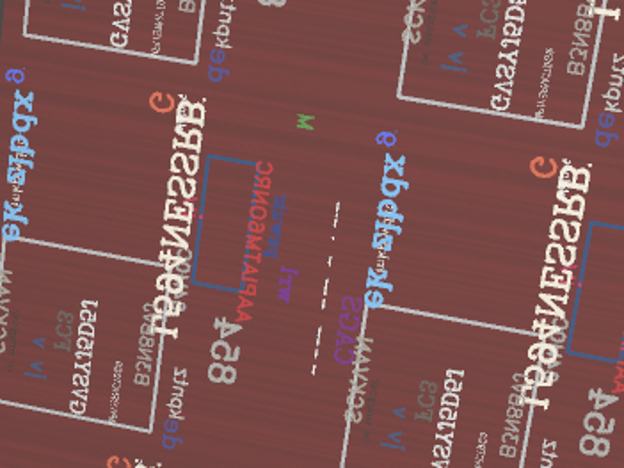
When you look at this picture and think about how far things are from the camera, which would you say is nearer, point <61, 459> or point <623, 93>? point <623, 93>
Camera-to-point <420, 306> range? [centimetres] 23.8
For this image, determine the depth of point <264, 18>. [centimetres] 23.7
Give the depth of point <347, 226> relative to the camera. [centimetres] 23.9
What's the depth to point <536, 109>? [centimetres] 22.6
